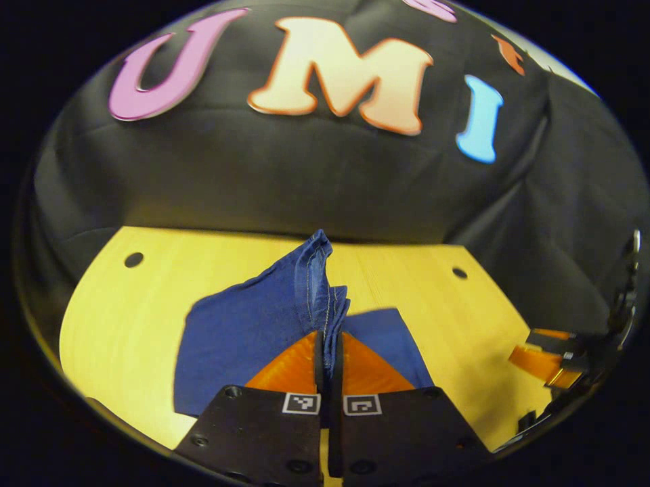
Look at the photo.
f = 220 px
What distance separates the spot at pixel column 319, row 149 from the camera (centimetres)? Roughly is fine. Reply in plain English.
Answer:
In this image, the depth of the spot at pixel column 319, row 149 is roughly 35 centimetres.
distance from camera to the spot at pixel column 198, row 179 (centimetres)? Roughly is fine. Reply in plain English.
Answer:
The z-distance from the camera to the spot at pixel column 198, row 179 is 35 centimetres.
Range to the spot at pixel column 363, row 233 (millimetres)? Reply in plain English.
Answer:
The spot at pixel column 363, row 233 has a depth from the camera of 509 millimetres.
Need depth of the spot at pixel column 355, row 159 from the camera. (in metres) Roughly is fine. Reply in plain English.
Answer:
The depth of the spot at pixel column 355, row 159 is 0.38 metres.
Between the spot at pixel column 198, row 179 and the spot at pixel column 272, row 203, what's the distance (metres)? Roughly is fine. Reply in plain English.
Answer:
The actual distance between the spot at pixel column 198, row 179 and the spot at pixel column 272, row 203 is close to 0.16 metres.
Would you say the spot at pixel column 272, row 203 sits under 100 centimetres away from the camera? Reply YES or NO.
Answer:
YES
